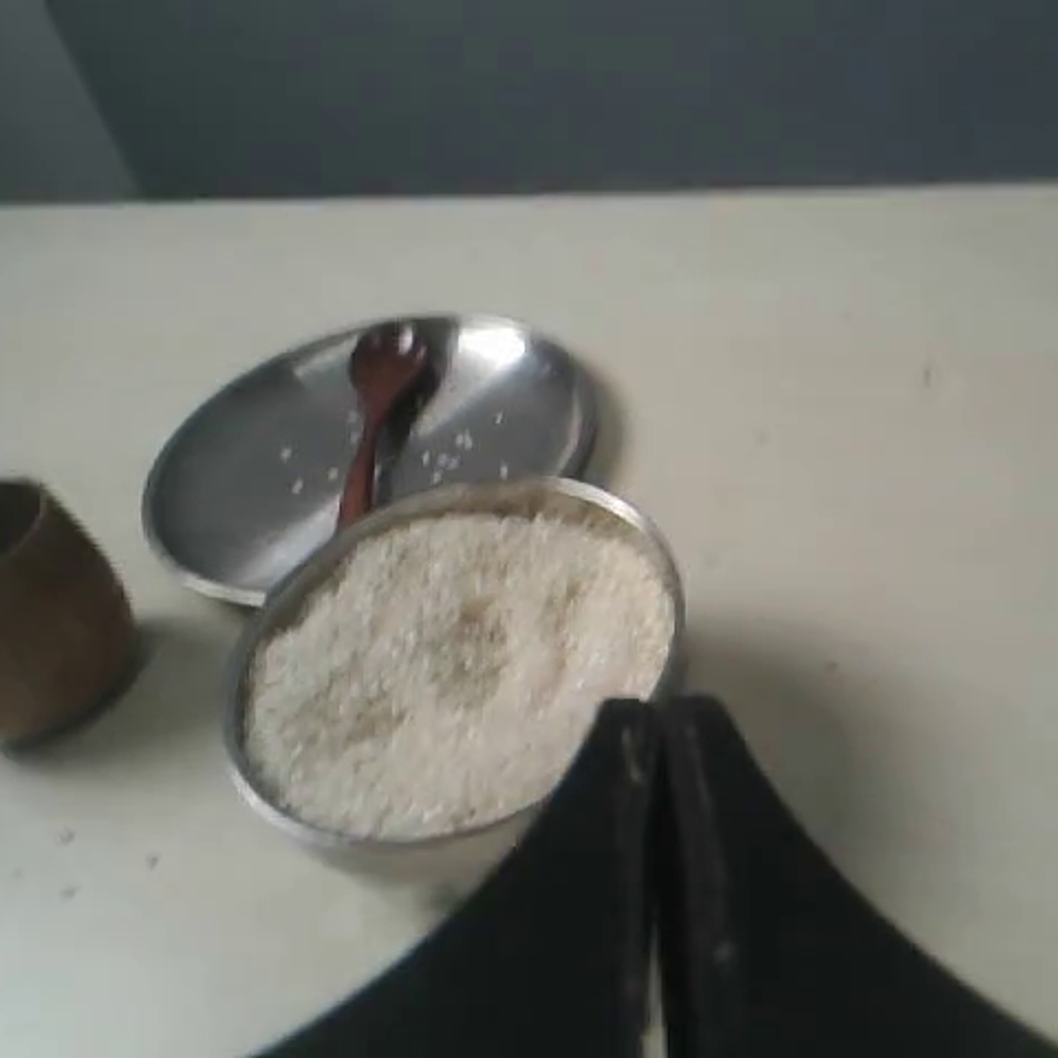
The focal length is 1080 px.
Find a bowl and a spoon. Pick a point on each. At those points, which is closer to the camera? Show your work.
Bowl: pixel (49, 607), depth: about 37.5 cm
Spoon: pixel (389, 364), depth: about 54.0 cm
Compare the depths: 37.5 < 54.0
Closer to the camera: bowl
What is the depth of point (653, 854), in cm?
9.2
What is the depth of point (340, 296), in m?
0.639
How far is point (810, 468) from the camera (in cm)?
45.7
